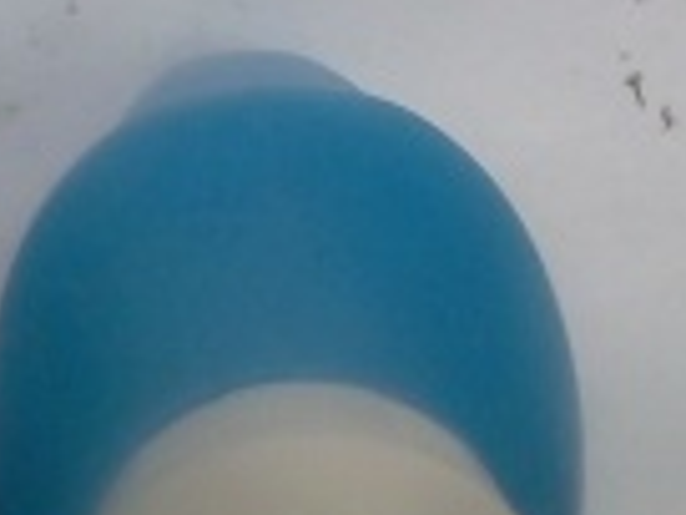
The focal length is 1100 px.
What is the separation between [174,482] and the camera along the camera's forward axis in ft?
0.206

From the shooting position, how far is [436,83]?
0.242m

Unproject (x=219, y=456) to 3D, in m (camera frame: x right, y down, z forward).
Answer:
(-0.007, 0.012, 0.063)

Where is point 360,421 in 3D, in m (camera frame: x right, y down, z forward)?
(0.001, 0.010, 0.066)

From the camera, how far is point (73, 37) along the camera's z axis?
232 mm

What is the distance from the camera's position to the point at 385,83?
0.789ft

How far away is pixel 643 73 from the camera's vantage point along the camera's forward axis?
9.71 inches

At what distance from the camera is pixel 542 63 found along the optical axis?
24.4cm

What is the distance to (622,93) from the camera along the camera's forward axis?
24.7 cm

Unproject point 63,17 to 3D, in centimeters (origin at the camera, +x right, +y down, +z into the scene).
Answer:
(-5.8, -4.9, 23.1)

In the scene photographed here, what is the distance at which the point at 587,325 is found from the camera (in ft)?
0.834

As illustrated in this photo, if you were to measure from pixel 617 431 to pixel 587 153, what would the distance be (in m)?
0.065

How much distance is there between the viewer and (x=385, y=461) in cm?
6.1

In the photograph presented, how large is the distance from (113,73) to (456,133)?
0.074m
